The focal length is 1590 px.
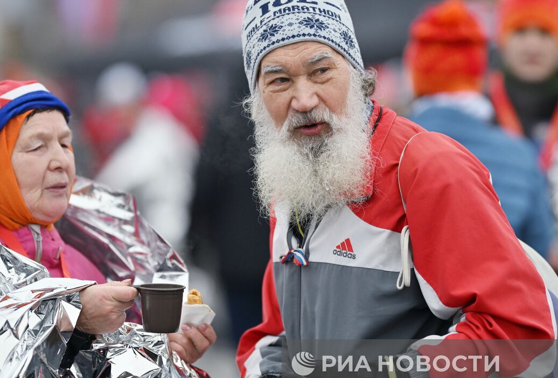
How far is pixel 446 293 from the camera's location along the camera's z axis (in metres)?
3.93

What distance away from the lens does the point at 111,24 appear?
794 inches

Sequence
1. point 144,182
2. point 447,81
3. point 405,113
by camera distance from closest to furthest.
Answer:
1. point 447,81
2. point 405,113
3. point 144,182

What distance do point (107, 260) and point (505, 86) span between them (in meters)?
4.90

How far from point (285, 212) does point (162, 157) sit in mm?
9024

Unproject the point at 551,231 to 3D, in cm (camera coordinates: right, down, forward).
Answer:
(144, 23, 836)

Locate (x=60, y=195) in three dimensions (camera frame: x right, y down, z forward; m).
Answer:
(-0.70, 0.02, 5.09)

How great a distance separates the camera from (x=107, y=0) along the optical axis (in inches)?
796

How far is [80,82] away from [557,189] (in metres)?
10.2

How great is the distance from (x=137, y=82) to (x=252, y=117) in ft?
41.0

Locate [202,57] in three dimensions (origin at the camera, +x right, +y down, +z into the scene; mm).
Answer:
(-876, -1497, 18141)

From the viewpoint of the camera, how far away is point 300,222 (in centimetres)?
468

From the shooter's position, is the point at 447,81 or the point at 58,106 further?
the point at 447,81

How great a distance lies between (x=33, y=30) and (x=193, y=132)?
611 cm

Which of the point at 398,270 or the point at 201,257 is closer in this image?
the point at 398,270

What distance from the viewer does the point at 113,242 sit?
5.62 metres

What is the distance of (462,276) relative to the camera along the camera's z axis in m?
3.88

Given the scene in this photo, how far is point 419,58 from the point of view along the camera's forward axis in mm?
8630

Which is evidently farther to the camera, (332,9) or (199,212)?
(199,212)

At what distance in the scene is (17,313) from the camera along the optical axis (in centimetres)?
416

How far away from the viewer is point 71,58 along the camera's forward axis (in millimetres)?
19003

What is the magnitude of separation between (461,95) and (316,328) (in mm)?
4096

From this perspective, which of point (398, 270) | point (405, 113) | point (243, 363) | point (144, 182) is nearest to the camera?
point (398, 270)
